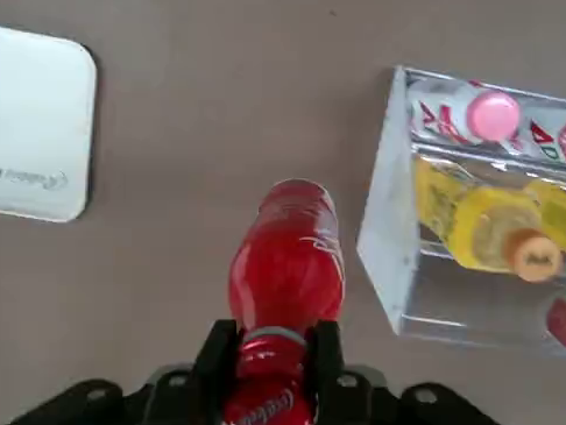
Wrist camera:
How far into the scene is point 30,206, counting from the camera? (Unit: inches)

22.9 in

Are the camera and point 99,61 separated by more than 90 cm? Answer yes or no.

no

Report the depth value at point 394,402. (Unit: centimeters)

10.9 cm

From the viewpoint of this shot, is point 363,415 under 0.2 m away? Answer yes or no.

yes

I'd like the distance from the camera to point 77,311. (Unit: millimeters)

621 mm

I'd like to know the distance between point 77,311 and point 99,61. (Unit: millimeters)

329 mm

